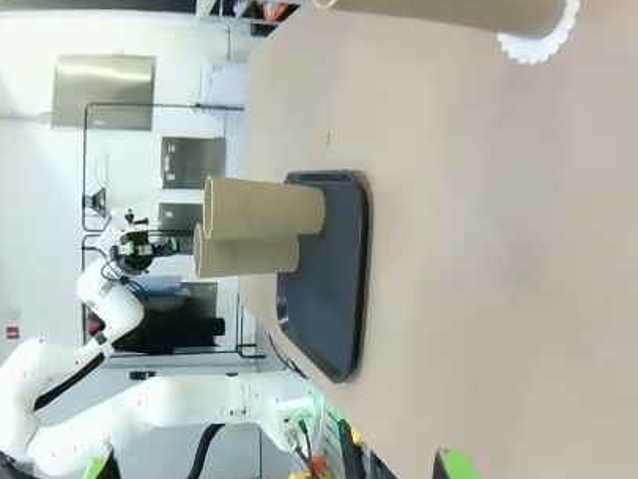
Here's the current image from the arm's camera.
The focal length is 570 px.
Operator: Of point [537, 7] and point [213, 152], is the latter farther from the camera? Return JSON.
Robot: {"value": true}
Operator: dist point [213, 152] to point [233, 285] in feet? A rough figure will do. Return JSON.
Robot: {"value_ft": 4}
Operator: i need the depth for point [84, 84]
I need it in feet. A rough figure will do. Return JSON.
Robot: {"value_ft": 14}
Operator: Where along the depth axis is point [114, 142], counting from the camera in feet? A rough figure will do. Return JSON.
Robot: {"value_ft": 14}
